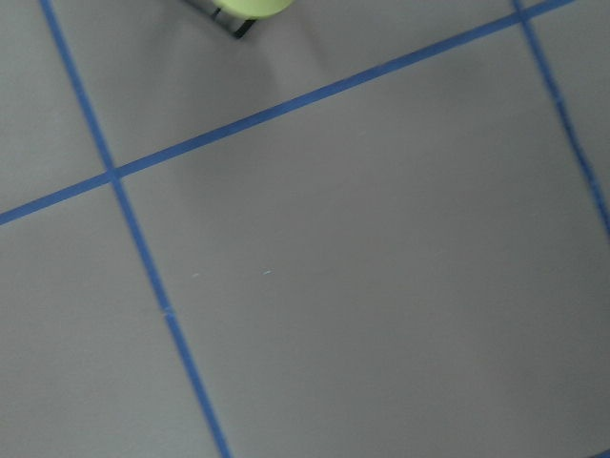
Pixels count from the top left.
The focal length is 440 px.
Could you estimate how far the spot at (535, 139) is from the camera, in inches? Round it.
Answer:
It's roughly 16 inches from the lens.
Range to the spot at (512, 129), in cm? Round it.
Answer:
Somewhere near 40 centimeters.
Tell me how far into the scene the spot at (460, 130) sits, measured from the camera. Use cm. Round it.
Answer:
About 40 centimeters.
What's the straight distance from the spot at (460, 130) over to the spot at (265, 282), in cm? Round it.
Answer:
It's about 23 centimeters.
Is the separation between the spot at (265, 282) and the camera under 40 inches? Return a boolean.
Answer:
True
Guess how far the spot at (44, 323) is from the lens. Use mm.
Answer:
Maybe 414 millimeters.
